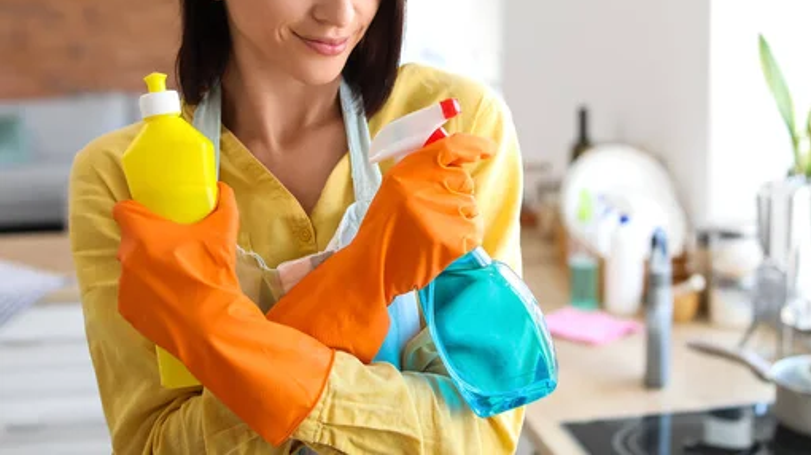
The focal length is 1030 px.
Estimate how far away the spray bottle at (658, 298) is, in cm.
161.7
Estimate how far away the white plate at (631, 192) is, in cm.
220.5
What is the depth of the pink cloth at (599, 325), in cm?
190.5
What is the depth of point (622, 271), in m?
1.99
